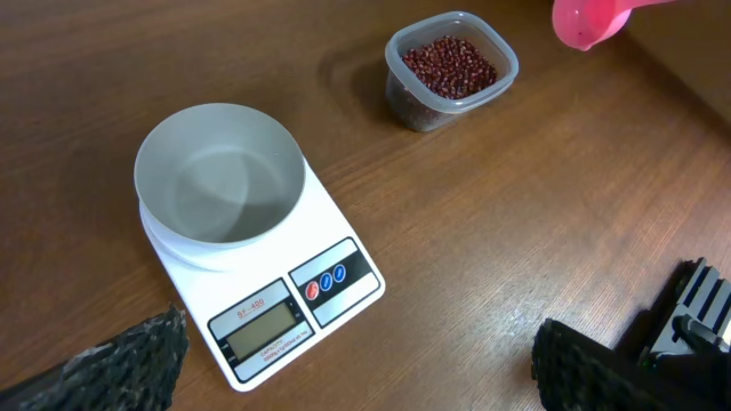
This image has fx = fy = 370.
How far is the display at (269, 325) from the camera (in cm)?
27.6
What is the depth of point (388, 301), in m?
0.354
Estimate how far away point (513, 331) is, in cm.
37.7
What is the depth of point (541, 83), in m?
0.563
